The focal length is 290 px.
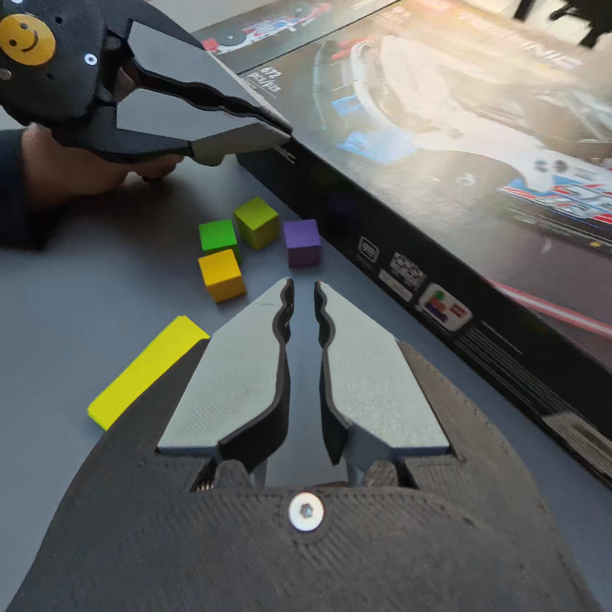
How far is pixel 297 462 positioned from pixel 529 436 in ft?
0.481

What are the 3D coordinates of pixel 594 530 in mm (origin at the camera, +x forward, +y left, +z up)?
(159, -160, -125)

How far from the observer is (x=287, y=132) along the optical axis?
198mm

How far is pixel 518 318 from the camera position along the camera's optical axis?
14.7cm

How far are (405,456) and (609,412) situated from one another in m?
0.146

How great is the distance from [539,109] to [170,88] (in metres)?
0.260

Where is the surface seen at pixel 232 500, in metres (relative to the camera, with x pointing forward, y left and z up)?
(0.050, 0.013, -0.034)

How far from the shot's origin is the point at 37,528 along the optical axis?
0.155 meters

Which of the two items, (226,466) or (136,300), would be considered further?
(136,300)

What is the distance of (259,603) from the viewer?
0.128ft

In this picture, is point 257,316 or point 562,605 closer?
point 562,605

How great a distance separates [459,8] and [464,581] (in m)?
0.431

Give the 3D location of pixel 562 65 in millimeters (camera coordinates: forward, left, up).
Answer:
(246, -212, 198)

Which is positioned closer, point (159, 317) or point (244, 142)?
point (244, 142)

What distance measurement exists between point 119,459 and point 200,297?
171 mm

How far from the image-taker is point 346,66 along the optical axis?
9.52 inches

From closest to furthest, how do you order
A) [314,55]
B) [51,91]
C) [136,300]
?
[51,91] → [136,300] → [314,55]

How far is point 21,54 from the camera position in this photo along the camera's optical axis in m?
0.153

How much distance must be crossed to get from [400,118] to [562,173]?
0.366 feet

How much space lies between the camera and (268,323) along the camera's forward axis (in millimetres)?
103

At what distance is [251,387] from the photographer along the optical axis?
3.06 inches

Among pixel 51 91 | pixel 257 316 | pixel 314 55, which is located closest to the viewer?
pixel 257 316

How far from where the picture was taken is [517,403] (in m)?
0.185
